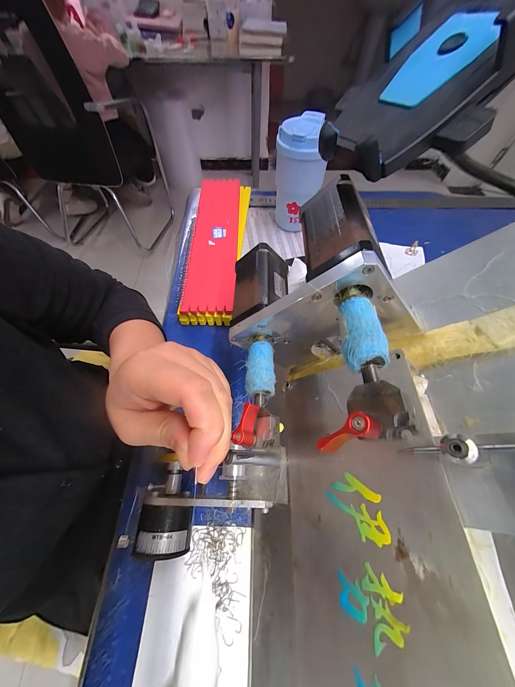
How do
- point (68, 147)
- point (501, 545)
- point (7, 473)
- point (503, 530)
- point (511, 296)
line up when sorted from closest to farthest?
1. point (503, 530)
2. point (501, 545)
3. point (511, 296)
4. point (7, 473)
5. point (68, 147)

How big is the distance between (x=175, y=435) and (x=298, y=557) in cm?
12.0

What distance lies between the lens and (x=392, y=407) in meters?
0.10

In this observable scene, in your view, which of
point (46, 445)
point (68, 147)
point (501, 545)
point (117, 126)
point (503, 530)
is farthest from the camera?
point (117, 126)

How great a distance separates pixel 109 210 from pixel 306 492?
1.88 meters

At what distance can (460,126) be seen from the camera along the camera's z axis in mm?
109

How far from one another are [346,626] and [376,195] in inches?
26.27

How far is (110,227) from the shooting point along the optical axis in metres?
1.39

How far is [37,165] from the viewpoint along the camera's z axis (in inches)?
39.43

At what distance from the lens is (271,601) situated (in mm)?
190

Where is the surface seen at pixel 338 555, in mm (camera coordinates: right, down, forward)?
(49, 127, 135)

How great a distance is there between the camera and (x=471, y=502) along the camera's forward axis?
108 millimetres

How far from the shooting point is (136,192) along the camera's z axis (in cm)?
137.6

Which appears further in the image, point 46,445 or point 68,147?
point 68,147

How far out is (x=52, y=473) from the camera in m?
0.20

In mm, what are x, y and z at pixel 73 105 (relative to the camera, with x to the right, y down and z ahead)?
(-672, -871, 823)

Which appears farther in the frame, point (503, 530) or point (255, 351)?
point (255, 351)

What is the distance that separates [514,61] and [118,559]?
0.44 m

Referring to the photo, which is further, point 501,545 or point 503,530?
point 501,545

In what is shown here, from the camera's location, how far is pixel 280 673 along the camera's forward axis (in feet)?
0.55

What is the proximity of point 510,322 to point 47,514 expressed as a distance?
39.5 cm

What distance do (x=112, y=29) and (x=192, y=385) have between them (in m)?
1.75

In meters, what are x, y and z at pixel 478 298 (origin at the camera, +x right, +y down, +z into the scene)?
(0.161, -0.033, 0.164)
